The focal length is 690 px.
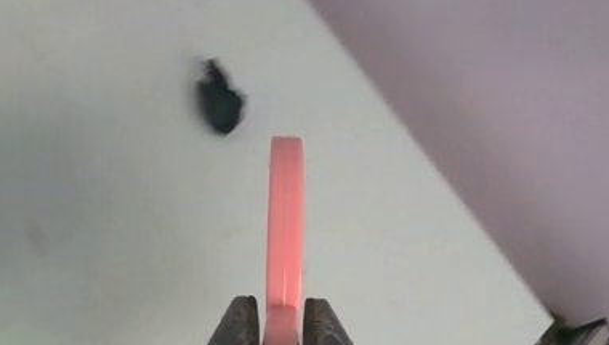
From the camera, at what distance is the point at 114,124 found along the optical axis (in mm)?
471

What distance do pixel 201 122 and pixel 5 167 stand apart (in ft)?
0.46

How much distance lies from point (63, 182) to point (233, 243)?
0.385 ft

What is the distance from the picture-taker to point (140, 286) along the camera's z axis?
16.66 inches

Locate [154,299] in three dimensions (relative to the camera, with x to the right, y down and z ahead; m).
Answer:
(-0.094, 0.080, 0.424)

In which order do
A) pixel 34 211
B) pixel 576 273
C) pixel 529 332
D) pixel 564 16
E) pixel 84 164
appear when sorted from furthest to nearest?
pixel 576 273 > pixel 529 332 > pixel 564 16 > pixel 84 164 > pixel 34 211

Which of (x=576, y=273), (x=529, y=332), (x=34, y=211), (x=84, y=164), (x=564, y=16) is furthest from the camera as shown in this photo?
(x=576, y=273)

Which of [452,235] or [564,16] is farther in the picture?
[452,235]

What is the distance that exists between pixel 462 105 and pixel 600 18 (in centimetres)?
13.6

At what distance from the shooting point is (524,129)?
56.9 centimetres

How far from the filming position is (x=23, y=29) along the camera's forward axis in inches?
18.66

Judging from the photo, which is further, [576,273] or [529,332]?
[576,273]

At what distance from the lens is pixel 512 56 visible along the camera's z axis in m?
0.55

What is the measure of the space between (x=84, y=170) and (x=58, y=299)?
89 mm

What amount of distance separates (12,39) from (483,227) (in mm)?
407

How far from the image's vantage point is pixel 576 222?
0.57m

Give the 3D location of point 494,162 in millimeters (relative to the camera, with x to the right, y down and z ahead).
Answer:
(164, -7, 602)

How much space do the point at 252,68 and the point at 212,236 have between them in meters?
0.15

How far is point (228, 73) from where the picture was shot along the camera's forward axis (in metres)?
0.54

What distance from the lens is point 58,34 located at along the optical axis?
485 millimetres

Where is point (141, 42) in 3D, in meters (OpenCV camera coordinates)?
(-0.120, -0.094, 0.515)

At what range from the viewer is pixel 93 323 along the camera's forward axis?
0.40m
